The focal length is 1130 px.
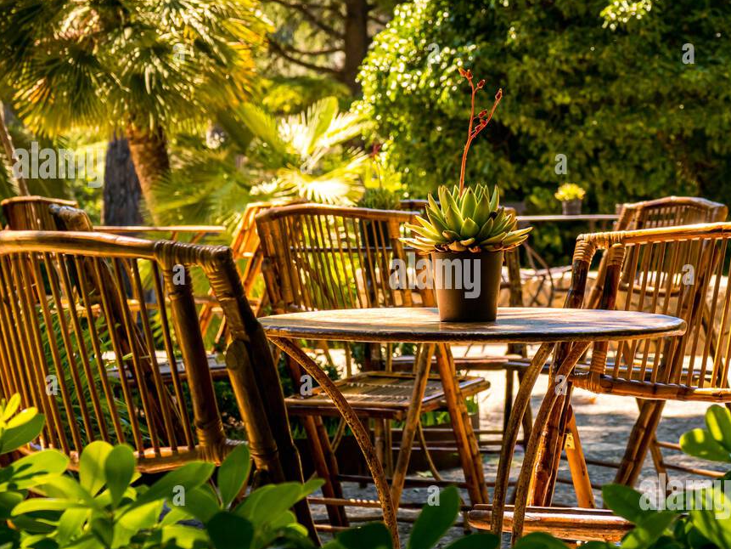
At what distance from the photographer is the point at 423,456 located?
524 centimetres

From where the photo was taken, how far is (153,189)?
1153 centimetres

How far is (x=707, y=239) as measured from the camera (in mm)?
3072

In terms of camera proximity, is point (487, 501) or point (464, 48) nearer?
point (487, 501)

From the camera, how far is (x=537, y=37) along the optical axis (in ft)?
45.3

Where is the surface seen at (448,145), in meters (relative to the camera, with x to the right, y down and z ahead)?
(1.09, -1.68, 14.75)

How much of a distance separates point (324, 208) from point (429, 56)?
10745 mm

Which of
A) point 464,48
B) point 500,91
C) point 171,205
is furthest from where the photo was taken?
point 464,48

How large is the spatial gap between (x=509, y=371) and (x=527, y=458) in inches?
55.4

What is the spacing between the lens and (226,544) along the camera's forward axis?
930mm

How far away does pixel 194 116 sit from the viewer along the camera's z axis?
9.76m

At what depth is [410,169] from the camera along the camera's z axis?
15.1 m

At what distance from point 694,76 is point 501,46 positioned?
8.06 feet

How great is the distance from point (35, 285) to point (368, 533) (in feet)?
5.05

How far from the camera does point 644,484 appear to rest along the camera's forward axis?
463cm

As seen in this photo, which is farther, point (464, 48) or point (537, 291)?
point (464, 48)

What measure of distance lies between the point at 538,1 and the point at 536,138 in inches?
73.2

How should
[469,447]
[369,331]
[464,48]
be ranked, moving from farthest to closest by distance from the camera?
[464,48], [469,447], [369,331]

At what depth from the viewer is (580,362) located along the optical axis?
145 inches

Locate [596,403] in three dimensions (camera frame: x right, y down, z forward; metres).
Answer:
(1.51, 0.84, 7.29)

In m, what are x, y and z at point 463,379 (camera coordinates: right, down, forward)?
(0.41, 0.44, 4.67)

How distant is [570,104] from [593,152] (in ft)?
2.50

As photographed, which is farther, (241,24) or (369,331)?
(241,24)
